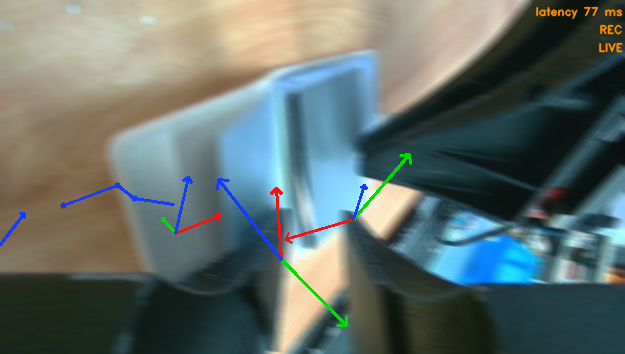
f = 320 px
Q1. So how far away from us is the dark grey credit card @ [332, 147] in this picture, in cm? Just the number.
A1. 16.9

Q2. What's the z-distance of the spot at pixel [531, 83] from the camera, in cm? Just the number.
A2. 11.9

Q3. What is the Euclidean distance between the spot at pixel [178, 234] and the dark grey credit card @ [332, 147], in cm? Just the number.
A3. 8.7

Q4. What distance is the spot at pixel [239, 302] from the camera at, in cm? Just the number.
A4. 5.3

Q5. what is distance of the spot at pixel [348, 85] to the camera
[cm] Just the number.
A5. 17.1

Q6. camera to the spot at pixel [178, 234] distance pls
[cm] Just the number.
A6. 11.5

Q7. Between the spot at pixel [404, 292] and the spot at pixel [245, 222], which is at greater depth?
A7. spot at pixel [245, 222]

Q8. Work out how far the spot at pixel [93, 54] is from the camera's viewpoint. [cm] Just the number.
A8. 8.7

